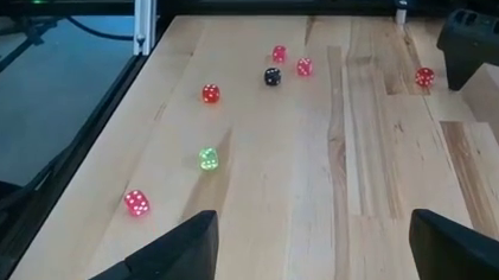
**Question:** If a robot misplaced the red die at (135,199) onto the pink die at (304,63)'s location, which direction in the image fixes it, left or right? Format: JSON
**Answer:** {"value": "left"}

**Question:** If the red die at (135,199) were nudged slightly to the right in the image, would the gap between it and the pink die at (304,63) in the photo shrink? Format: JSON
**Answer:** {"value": "yes"}

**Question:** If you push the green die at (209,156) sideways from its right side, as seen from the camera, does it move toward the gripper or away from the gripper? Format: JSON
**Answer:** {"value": "away from the gripper"}

